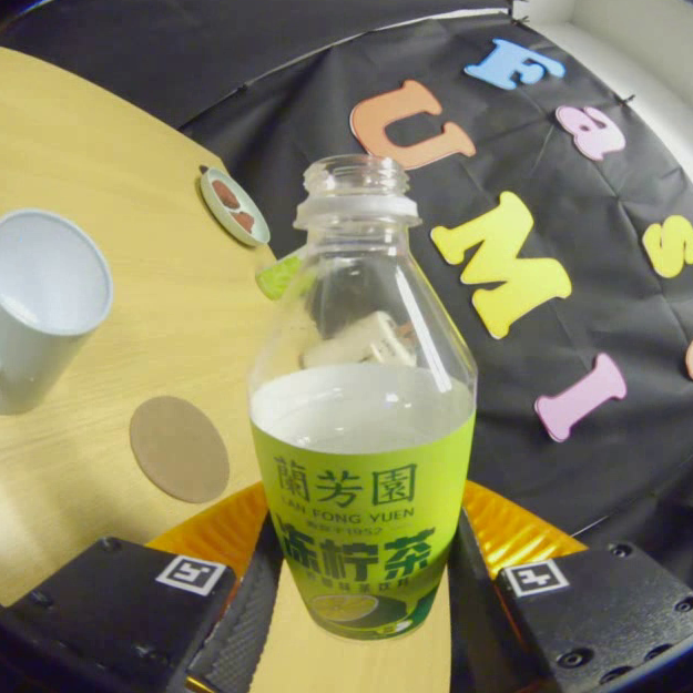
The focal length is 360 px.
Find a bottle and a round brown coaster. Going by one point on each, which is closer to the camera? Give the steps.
Bottle: pixel (364, 366), depth ≈ 8.3 cm
Round brown coaster: pixel (181, 455), depth ≈ 25.9 cm
Compare the depths: 8.3 < 25.9
Closer: bottle
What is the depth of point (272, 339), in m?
0.093
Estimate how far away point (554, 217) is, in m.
0.802
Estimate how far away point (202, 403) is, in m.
0.333
